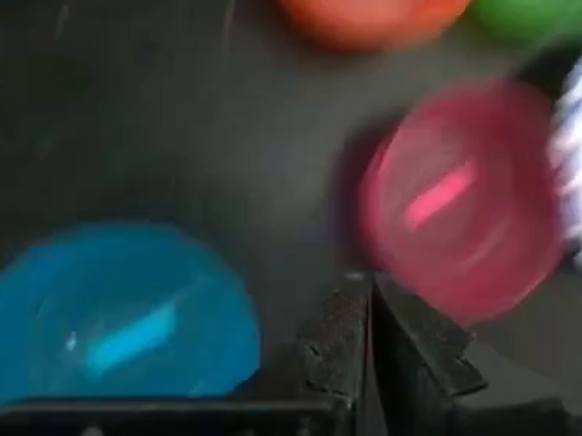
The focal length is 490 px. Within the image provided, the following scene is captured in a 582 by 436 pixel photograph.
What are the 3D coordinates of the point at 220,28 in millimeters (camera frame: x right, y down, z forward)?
(-38, -105, 272)

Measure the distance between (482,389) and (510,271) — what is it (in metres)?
0.270

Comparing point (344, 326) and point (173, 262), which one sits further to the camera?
point (173, 262)

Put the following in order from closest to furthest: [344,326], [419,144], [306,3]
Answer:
[344,326], [306,3], [419,144]

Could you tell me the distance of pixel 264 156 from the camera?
285 mm

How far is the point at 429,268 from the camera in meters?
0.296

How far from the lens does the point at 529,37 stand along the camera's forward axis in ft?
0.996

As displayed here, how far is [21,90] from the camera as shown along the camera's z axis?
0.259 meters

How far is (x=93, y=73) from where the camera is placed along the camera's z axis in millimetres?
264

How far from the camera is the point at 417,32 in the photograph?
25.9 cm

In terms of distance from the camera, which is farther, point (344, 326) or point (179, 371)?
point (179, 371)

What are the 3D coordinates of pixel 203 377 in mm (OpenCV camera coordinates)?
(-47, 87, 272)

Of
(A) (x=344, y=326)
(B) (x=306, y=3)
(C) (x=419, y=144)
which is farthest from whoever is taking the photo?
(C) (x=419, y=144)

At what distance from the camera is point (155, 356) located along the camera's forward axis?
0.880 ft

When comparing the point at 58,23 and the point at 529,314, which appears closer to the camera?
the point at 58,23

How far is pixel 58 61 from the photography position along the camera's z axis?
26.0cm

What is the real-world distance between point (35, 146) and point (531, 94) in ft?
0.975

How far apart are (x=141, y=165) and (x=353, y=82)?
13.0cm

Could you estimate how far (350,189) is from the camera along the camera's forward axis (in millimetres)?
297

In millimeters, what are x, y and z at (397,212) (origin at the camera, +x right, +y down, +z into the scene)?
(65, -3, 292)

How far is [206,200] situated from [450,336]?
0.223m

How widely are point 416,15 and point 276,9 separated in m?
0.078

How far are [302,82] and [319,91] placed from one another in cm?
1.1
